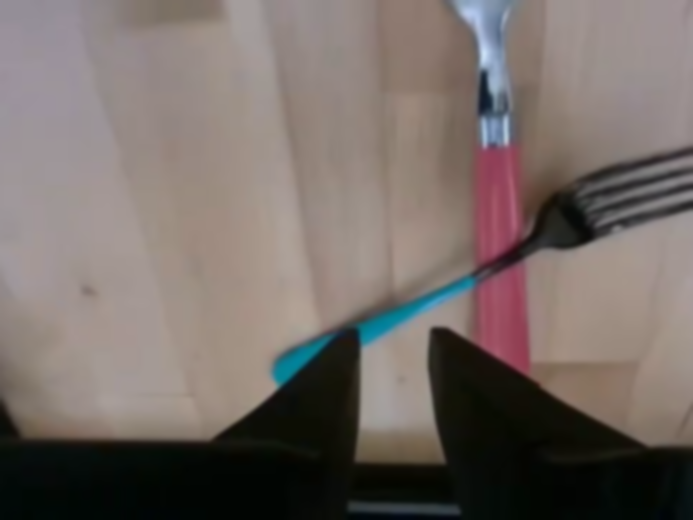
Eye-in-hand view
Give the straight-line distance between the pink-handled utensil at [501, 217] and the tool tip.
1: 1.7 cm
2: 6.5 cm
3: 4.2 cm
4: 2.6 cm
2
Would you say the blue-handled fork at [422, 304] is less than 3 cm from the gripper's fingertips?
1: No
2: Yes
1
